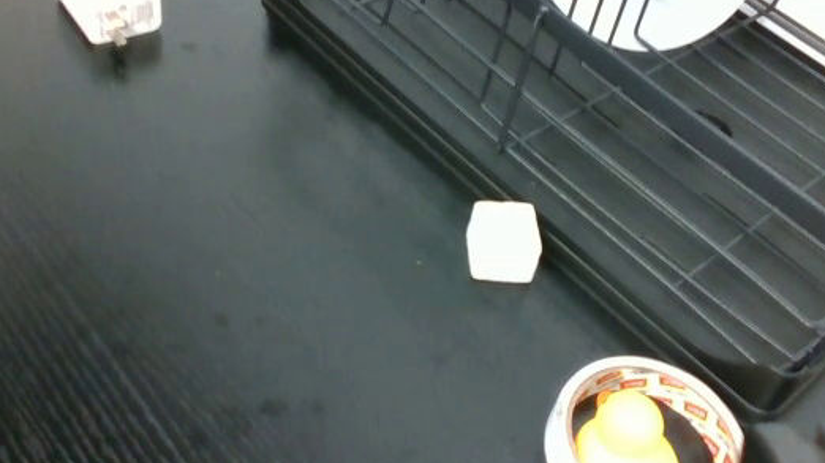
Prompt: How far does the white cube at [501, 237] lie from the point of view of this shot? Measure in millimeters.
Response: 520 millimeters

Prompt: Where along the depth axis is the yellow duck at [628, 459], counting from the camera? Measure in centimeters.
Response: 44.7 centimeters

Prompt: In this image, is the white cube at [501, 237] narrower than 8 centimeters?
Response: yes

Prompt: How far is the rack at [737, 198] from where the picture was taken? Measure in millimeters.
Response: 607 millimeters

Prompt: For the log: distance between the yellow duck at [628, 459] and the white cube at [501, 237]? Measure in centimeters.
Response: 13.7 centimeters

